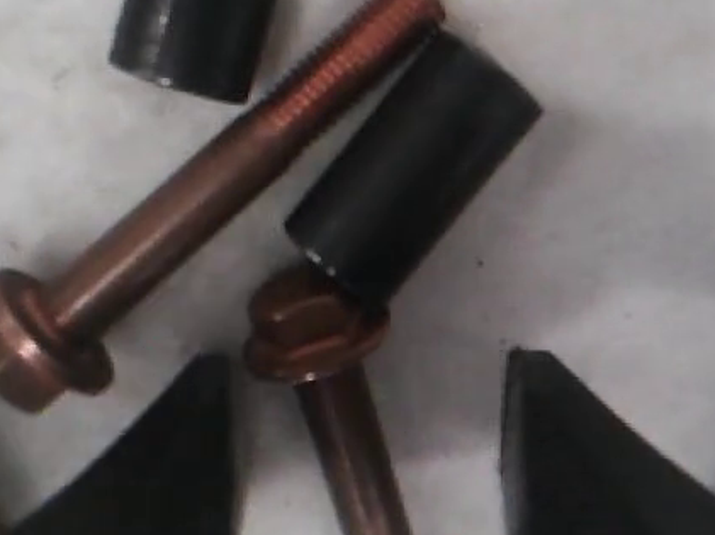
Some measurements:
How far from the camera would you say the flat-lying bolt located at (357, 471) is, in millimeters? Approximately 125 mm.
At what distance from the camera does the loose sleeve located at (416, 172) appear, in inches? Approximately 4.2 in.
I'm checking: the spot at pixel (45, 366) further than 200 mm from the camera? No.
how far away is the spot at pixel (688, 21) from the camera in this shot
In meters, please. Approximately 0.123 m.
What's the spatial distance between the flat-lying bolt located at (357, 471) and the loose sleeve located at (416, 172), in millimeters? Approximately 46 mm.
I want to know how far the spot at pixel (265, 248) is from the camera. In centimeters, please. Approximately 12.3 cm.
